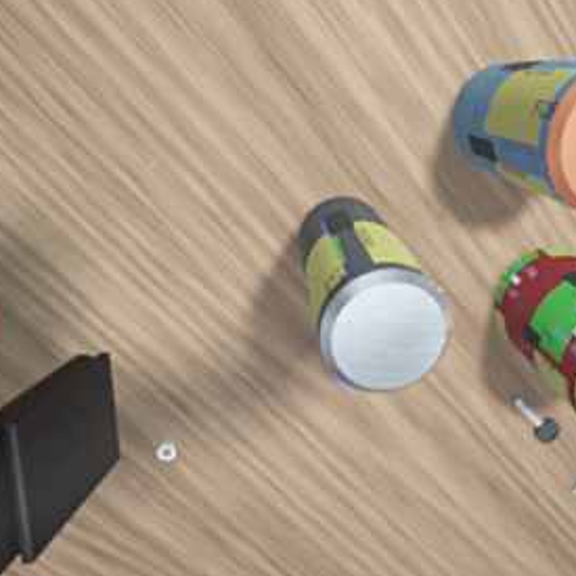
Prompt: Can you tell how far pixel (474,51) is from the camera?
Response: 28.9 cm.

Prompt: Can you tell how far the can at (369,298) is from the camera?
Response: 20.0 cm.

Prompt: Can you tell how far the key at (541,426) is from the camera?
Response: 39.0 cm.

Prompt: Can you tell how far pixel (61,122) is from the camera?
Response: 29.9 cm.

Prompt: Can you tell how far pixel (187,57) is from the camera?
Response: 28.8 cm.

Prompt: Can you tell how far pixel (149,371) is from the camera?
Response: 35.9 cm.

